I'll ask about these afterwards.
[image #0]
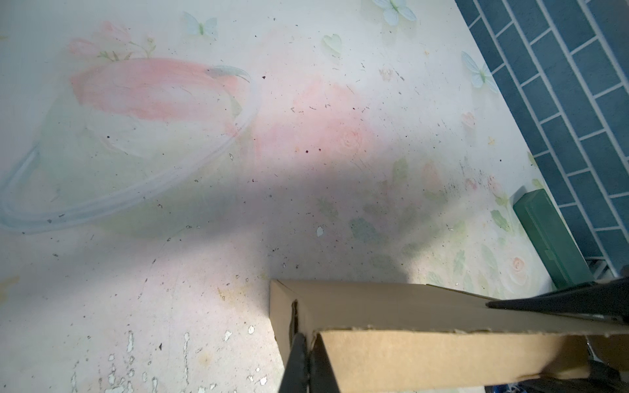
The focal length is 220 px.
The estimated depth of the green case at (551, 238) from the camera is 40.5 cm.
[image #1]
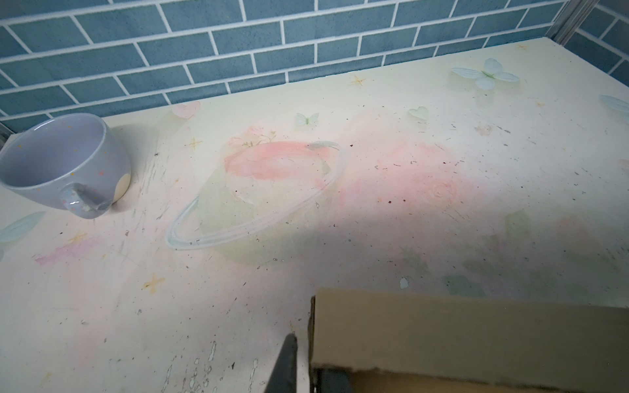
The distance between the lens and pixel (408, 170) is 32.7 cm.
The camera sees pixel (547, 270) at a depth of 24.9 cm.
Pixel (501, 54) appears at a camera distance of 47.1 cm.
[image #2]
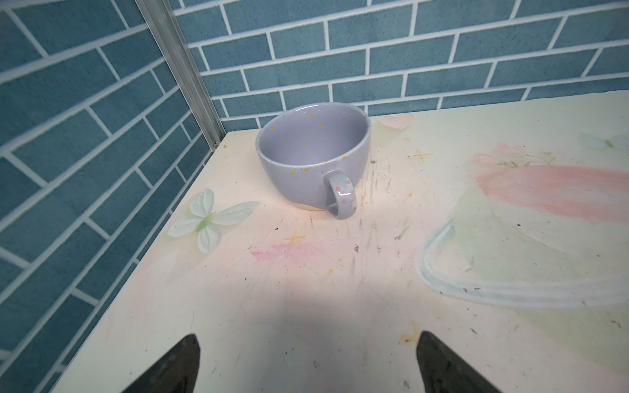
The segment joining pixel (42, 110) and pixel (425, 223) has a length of 40.8 cm.
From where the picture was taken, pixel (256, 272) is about 22.4 cm away.
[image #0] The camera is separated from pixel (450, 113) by 42.3 cm.
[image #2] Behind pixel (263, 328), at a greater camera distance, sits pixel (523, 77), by 16.0 cm.
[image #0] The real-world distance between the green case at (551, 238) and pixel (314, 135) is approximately 47.3 cm.
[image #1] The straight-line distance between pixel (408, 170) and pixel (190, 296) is 32.7 cm.
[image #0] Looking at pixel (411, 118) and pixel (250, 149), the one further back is pixel (411, 118).
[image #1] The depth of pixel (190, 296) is 25.1 cm.
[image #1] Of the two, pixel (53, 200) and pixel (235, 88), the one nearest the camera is pixel (53, 200).
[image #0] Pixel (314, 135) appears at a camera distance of 31.1 cm.
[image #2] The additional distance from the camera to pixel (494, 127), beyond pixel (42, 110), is 8.2 cm.
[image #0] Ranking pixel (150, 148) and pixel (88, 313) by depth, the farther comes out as pixel (150, 148).
